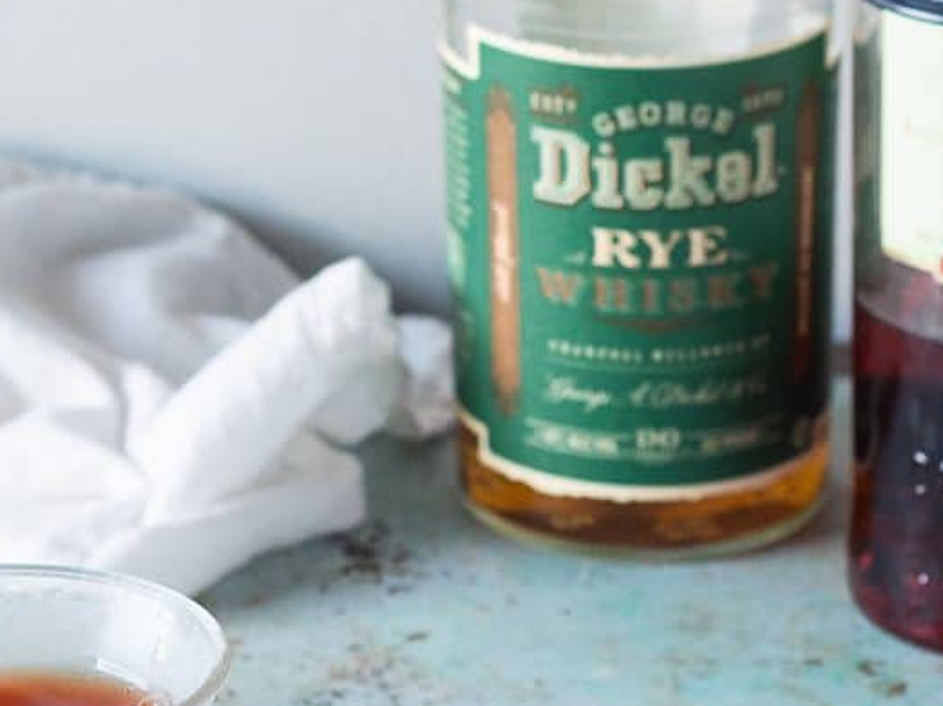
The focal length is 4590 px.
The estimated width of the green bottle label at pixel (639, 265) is 8.8 centimeters.
